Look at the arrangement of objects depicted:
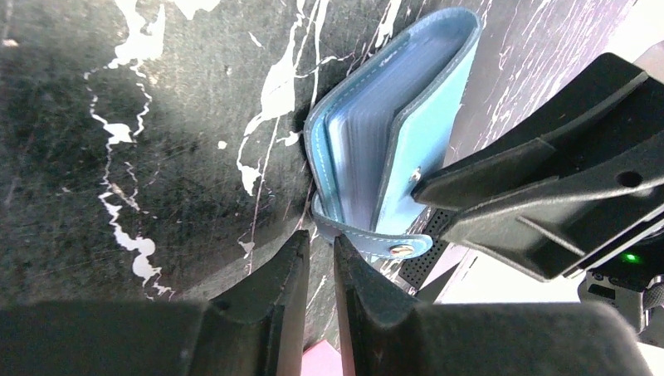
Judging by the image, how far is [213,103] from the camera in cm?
9.1

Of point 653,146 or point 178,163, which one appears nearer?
point 178,163

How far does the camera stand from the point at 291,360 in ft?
0.28

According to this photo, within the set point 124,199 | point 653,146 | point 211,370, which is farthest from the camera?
point 653,146

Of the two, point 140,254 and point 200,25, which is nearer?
point 200,25

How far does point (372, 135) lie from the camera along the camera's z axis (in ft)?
0.42

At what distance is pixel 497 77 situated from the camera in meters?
0.25

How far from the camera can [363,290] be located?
8.4cm

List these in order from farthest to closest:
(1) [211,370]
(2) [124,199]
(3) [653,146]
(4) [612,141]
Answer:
(4) [612,141] > (3) [653,146] > (2) [124,199] > (1) [211,370]

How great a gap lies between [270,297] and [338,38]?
0.262 feet

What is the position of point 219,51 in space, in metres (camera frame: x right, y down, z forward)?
(-0.027, -0.032, 0.085)

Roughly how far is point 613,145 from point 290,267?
17.4cm

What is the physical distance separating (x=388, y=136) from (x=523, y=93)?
268 millimetres

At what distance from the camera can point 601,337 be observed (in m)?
0.03

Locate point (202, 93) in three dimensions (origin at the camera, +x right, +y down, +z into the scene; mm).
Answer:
(-32, -23, 88)

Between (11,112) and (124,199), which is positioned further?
(124,199)

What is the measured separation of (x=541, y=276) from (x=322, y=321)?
0.15 m

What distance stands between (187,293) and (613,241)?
0.661ft

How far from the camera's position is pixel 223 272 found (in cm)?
13.5

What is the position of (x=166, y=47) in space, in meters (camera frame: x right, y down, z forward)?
(-0.035, -0.030, 0.075)

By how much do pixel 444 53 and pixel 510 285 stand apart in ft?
2.71

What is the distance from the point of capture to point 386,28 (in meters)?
0.13

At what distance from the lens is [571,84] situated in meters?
0.18
